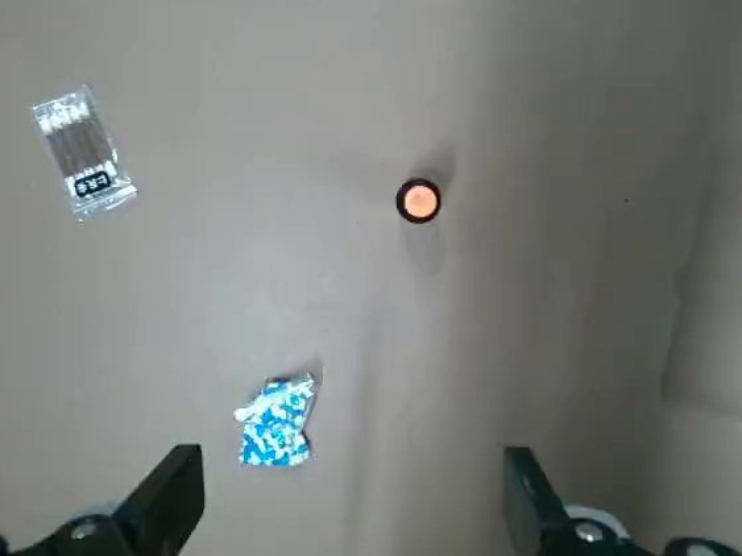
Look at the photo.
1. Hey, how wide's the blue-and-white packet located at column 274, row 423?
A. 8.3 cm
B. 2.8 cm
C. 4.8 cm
A
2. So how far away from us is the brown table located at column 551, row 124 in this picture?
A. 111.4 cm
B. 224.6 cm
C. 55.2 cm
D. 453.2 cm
C
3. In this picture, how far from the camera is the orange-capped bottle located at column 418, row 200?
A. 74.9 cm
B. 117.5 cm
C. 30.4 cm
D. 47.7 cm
D
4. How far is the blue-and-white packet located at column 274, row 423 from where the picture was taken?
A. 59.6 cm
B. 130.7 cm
A
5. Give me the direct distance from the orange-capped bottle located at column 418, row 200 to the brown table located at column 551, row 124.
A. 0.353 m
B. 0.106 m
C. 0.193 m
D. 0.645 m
C
